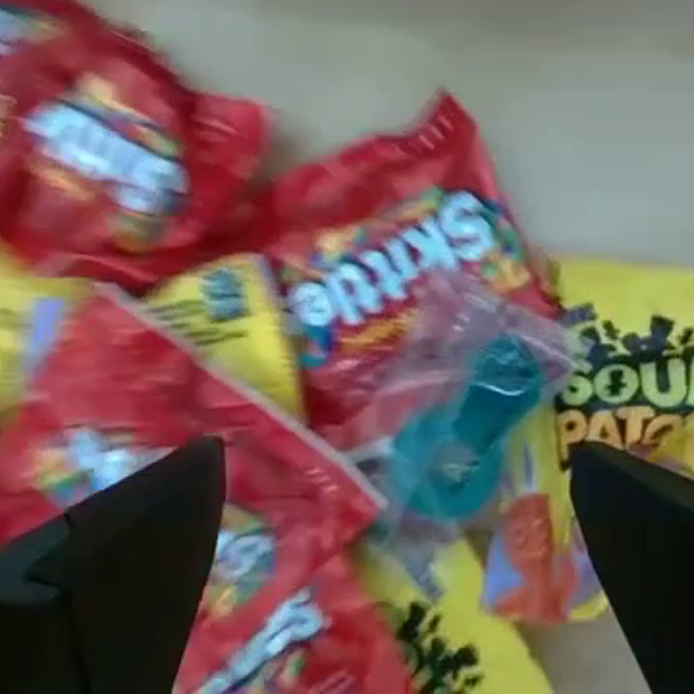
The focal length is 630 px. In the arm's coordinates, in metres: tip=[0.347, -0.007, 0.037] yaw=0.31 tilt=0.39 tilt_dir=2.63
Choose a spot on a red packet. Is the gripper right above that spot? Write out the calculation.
Red packet: at (386, 214)
Where the gripper would land: (432, 425)
Offset right in the picture ≈ -0.011 m
Offset up in the picture ≈ 0.048 m
Picture right, in the arm's axes = (cos(yaw), sin(yaw)) = (cos(0.31), sin(0.31)) = (0.952, 0.305)
Picture up, in the arm's axes = (-sin(yaw), cos(yaw)) = (-0.305, 0.952)
Move = offset right · picture right + offset up · picture up = -0.011 · (0.952, 0.305) + 0.048 · (-0.305, 0.952) = (-0.025, 0.042) m
Goal = tip + move = (0.347, -0.007) + (-0.025, 0.042) = (0.322, 0.035) m
Distance to move = √((-0.025)² + 0.042²) = 0.049 m
Lined up (within 0.02 m)? 0.049 ≥ 0.02, so no
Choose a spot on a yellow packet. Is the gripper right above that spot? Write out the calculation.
Yellow packet: at (218, 305)
Where the gripper would land: (432, 425)
Offset right in the picture ≈ -0.049 m
Offset up in the picture ≈ 0.027 m
Picture right, in the arm's axes = (cos(yaw), sin(yaw)) = (cos(0.31), sin(0.31)) = (0.952, 0.305)
Picture up, in the arm's axes = (-sin(yaw), cos(yaw)) = (-0.305, 0.952)
Move = offset right · picture right + offset up · picture up = -0.049 · (0.952, 0.305) + 0.027 · (-0.305, 0.952) = (-0.055, 0.011) m
Goal = tip + move = (0.347, -0.007) + (-0.055, 0.011) = (0.292, 0.004) m
Distance to move = √((-0.055)² + 0.011²) = 0.056 m
Lined up (within 0.02 m)? 0.056 ≥ 0.02, so no
